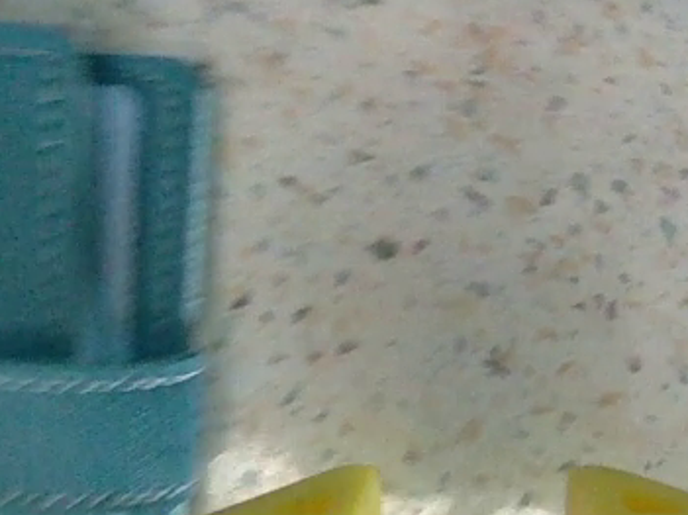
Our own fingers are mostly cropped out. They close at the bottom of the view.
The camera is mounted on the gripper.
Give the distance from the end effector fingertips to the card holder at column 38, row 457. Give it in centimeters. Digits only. 5.7
